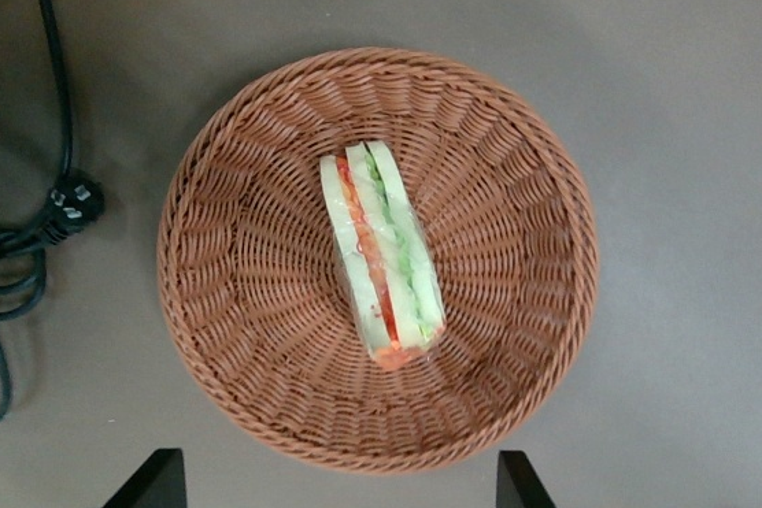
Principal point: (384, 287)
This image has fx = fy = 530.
What are the coordinates, in cm, of the sandwich in a camera-centered frame with axes x right, y down, z forward? -> (-0.2, -1.9, 30.5)
